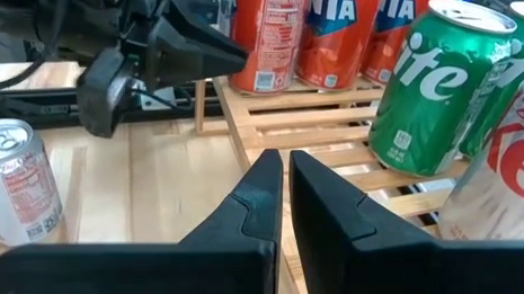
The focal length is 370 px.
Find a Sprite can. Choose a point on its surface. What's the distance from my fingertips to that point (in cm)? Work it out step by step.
Where the fingertips would meet: at (293, 168), depth ≈ 10.9 cm
Sprite can: at (456, 45), depth ≈ 21.9 cm
Ahead = object depth − fingertip depth = 21.9 − 10.9 = 11.0 cm
Right of the fingertips ≈ 10.9 cm
Down from the fingertips ≈ -5.5 cm
Distance = √(ahead² + right² + down²) = √(11.0² + 10.9² + (-5.5)²) = 16.4 cm
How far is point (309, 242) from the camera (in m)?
0.082
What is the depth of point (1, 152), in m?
0.311
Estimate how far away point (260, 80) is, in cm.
33.1
